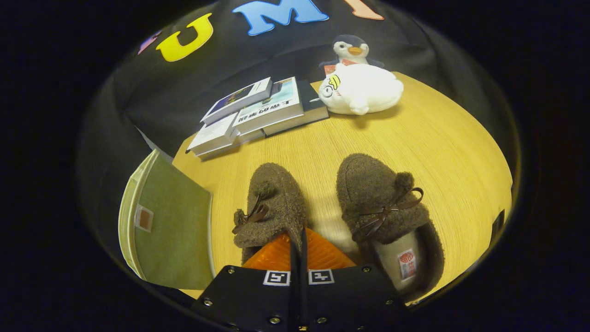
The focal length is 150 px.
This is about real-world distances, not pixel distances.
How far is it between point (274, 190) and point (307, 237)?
0.204 ft

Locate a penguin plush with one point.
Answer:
[351, 50]

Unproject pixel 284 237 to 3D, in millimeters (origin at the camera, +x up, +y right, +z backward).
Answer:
(-70, -13, -117)

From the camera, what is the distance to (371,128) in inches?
10.30

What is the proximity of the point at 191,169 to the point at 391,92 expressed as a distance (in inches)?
22.78

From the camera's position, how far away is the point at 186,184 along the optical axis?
0.224m

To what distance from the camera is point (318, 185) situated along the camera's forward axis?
8.69 inches

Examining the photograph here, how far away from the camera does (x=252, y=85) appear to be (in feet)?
1.353

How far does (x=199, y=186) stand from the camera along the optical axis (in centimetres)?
25.4

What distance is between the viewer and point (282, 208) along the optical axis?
13.2 cm

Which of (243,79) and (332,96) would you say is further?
(243,79)

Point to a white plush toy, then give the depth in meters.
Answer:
(363, 90), 0.226 meters

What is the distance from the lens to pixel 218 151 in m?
0.365

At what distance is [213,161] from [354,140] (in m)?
0.352

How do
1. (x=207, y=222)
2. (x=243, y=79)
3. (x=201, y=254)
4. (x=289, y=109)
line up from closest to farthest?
(x=201, y=254)
(x=207, y=222)
(x=289, y=109)
(x=243, y=79)

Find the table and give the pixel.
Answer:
(442, 151)

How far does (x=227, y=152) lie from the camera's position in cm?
36.0

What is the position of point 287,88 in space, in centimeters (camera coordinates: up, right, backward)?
(25.2, -3.3, -35.4)

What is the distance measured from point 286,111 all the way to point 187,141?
1.978 ft

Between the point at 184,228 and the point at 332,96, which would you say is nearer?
the point at 184,228

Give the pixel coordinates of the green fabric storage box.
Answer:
(168, 226)
